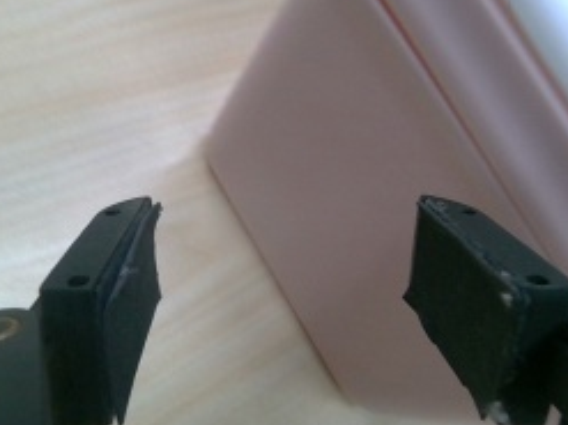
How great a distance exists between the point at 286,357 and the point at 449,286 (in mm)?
134

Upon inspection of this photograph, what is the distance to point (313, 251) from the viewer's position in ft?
0.616

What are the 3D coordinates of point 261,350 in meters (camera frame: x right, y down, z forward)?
(-0.010, 0.057, 0.210)

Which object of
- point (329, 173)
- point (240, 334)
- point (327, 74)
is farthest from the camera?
point (240, 334)

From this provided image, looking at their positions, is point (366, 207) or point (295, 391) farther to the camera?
point (295, 391)

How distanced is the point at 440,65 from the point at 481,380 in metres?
0.064

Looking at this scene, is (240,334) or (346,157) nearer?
(346,157)

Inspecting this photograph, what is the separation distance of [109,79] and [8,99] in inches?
1.71

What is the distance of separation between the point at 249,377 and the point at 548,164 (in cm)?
14.2

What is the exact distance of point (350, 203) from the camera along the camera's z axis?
0.527ft

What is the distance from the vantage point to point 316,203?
0.174 m

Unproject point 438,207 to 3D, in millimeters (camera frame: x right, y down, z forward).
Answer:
(29, -1, 98)

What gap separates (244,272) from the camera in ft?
0.712

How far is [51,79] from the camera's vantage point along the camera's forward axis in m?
0.204

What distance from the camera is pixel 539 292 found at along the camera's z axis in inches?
2.85

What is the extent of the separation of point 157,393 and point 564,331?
0.496ft

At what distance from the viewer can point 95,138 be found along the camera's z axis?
0.673ft

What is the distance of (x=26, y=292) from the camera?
0.579ft

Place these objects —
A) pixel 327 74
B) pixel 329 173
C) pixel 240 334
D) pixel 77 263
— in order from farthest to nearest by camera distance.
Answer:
pixel 240 334 > pixel 329 173 > pixel 327 74 > pixel 77 263

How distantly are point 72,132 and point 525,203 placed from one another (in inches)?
6.69

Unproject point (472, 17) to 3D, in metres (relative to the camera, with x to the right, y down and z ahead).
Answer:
(0.037, -0.039, 0.101)

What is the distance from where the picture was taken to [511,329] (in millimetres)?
75

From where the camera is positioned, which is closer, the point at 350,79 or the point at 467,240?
the point at 467,240
